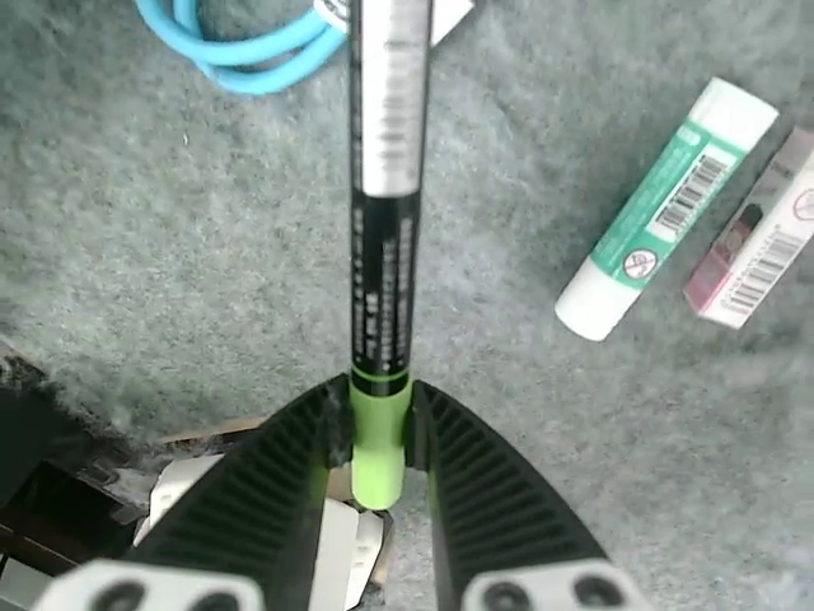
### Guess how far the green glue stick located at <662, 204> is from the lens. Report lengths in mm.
163 mm

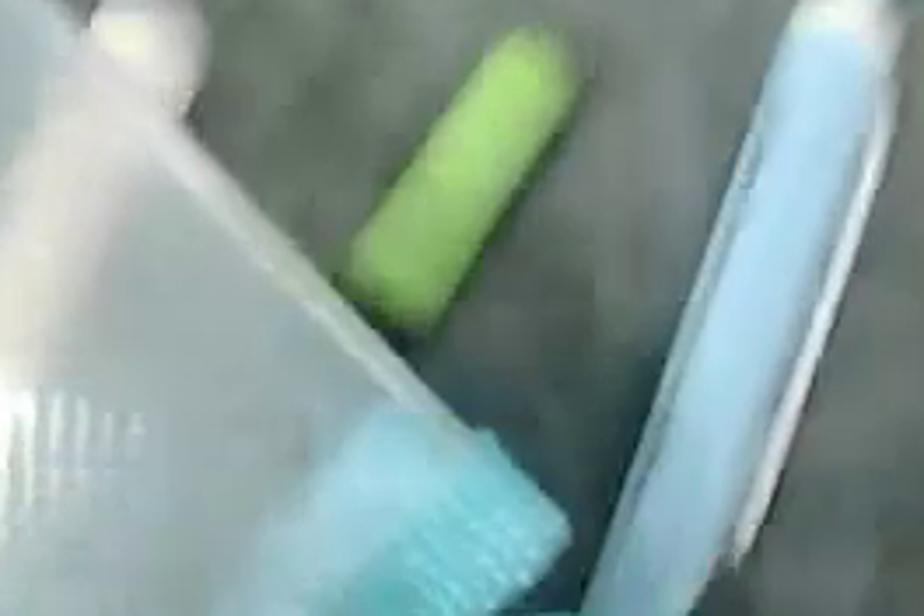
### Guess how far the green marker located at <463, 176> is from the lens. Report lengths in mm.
143 mm

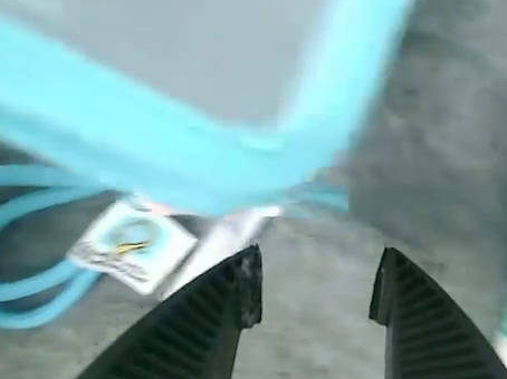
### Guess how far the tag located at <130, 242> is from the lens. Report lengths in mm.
158 mm

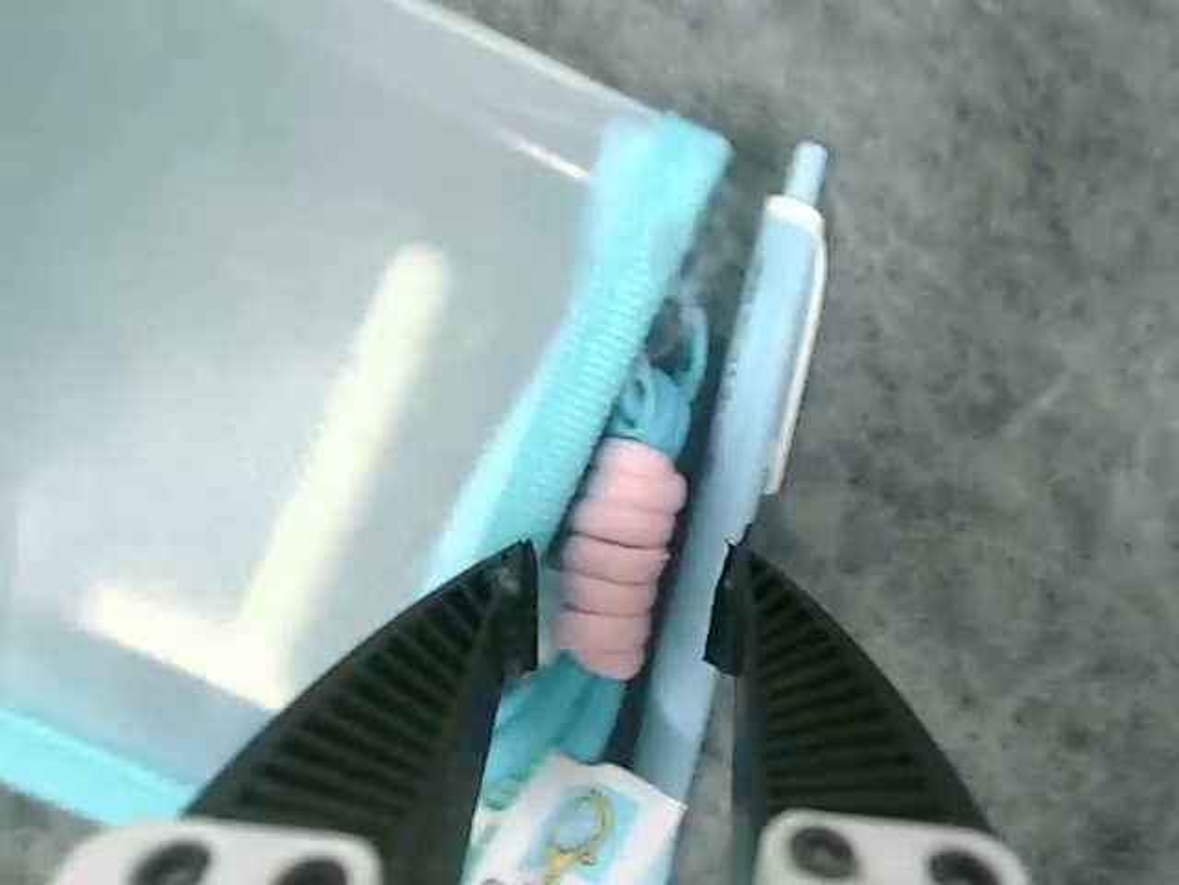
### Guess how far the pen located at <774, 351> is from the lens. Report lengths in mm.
141 mm

